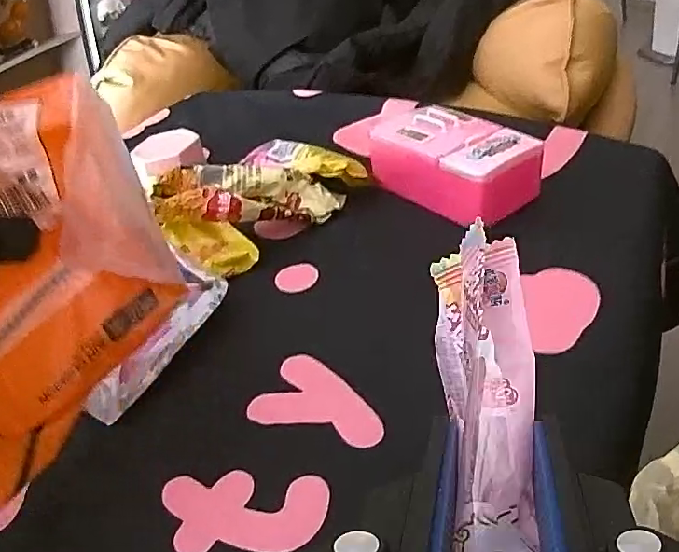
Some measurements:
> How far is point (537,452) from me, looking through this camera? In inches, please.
4.0 inches
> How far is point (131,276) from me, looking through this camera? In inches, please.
9.0 inches
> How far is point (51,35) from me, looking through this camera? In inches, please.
71.1 inches
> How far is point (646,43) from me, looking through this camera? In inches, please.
98.9 inches
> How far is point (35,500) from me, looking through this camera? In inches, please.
9.8 inches
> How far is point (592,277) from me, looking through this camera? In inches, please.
12.8 inches
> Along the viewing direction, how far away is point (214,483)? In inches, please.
9.8 inches
